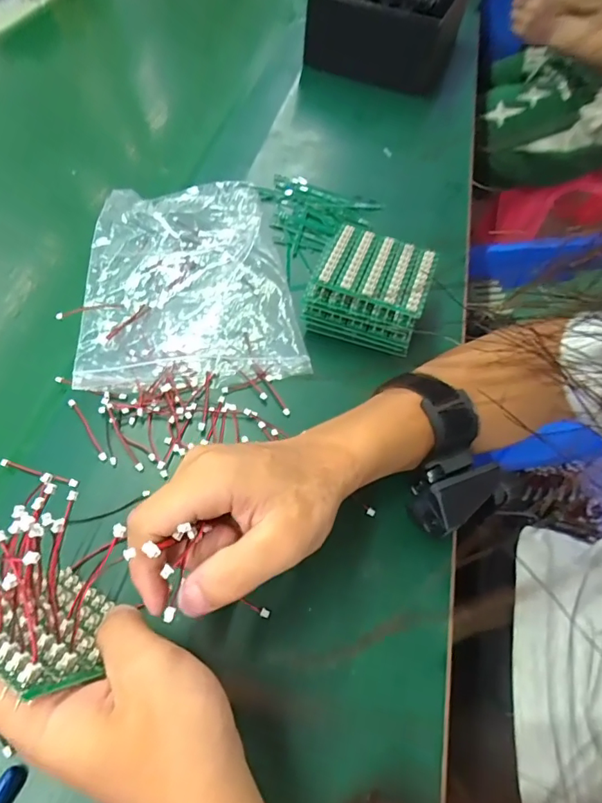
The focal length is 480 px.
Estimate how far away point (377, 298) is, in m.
0.378
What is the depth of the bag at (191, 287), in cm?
42.4
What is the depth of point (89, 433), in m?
0.336
